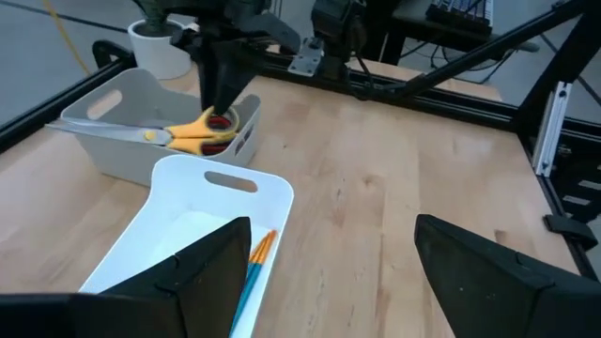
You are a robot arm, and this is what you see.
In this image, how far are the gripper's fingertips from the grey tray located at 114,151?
About 32.2 cm from the grey tray located at 114,151.
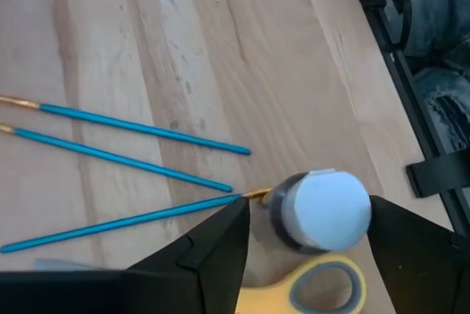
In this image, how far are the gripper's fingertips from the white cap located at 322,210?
About 1.5 cm from the white cap located at 322,210.
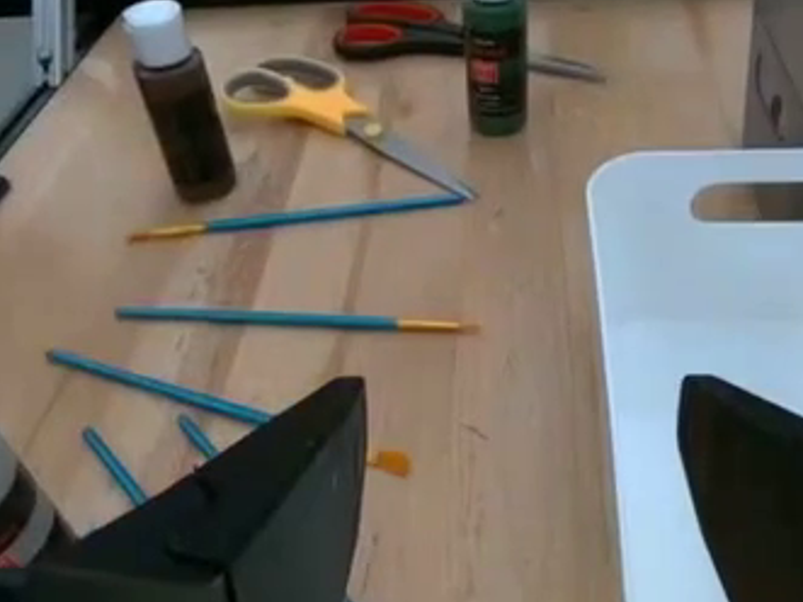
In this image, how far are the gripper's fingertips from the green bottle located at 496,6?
About 31.6 cm from the green bottle located at 496,6.
